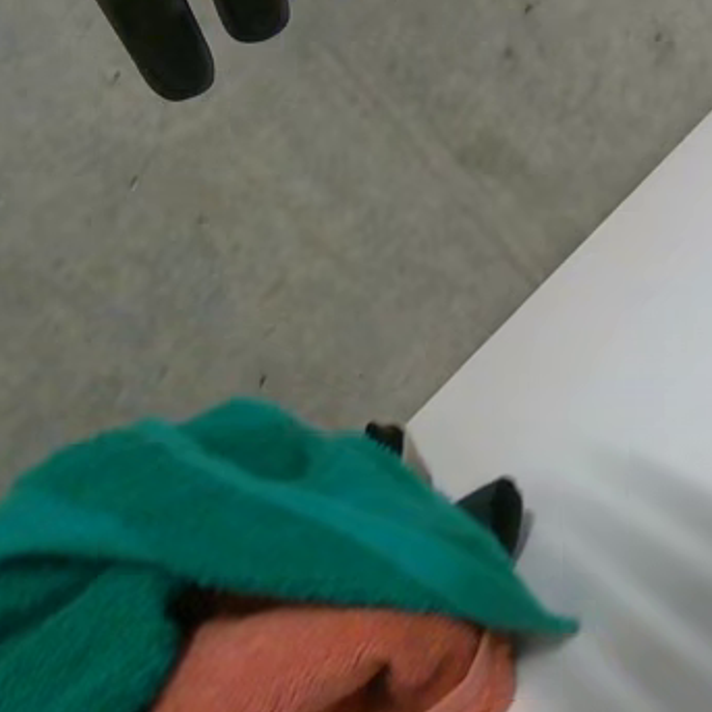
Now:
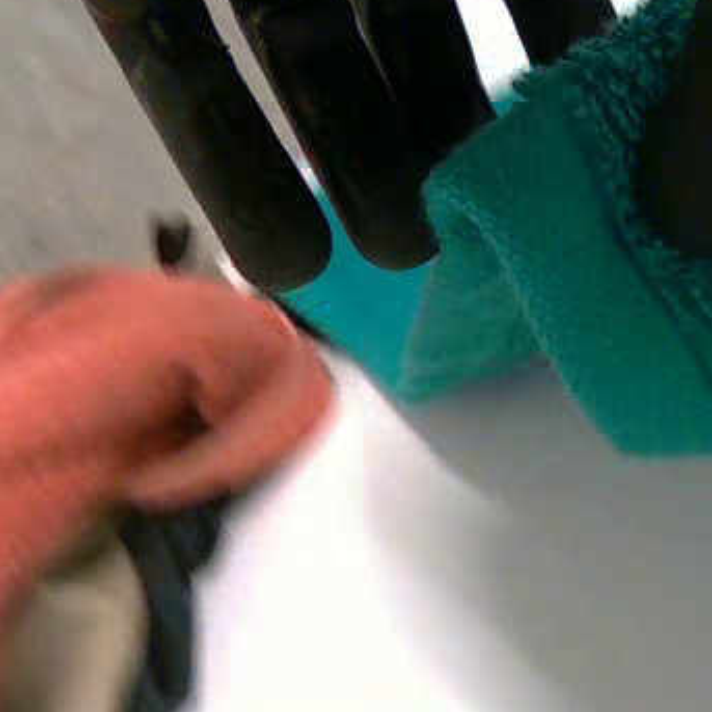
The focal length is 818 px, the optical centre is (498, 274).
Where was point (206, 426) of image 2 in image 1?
[394, 701]
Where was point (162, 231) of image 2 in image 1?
[372, 425]
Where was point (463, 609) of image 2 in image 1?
out of view
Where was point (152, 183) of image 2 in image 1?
[369, 332]
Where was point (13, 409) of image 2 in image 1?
[231, 682]
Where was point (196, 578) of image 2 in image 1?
out of view
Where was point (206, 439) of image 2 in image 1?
out of view
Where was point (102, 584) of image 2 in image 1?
out of view
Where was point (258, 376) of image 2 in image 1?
[447, 664]
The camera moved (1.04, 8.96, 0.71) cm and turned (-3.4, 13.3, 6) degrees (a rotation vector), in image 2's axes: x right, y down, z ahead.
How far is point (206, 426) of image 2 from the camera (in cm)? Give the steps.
In image 1: (394, 701)
Lens distortion: small
With the camera's turn undone = (394, 701) rotated by (3.4, -13.3, -6) degrees = (243, 680)
Shift in y = 680 - 426 = 254 px
Pixels from centre = 680 - 274 = 406 px
Depth = (focal length * move down - pixels from centre * move ahead) / shift = (818 * 8.96 - 406 * 0.71) / 254 = (7329.28 - 288.26) / 254 = 7041.02 / 254 = 27.7 cm
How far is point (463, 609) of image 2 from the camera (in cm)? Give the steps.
In image 1: out of view, so can't triangulate
Depth ≈ 18.9 cm
